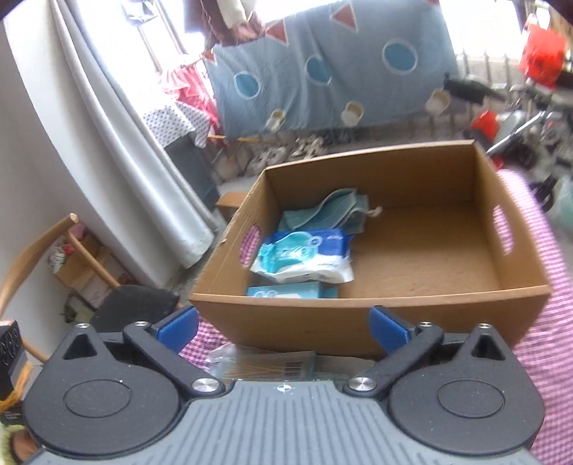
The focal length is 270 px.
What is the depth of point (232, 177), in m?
1.943
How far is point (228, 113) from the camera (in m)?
1.808
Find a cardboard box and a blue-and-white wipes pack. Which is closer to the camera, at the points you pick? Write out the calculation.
Cardboard box: pixel (432, 259), depth: about 32.6 cm
Blue-and-white wipes pack: pixel (299, 255), depth: about 36.8 cm
Comparison: 32.6 < 36.8
Closer to the camera: cardboard box
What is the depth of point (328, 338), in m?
0.248
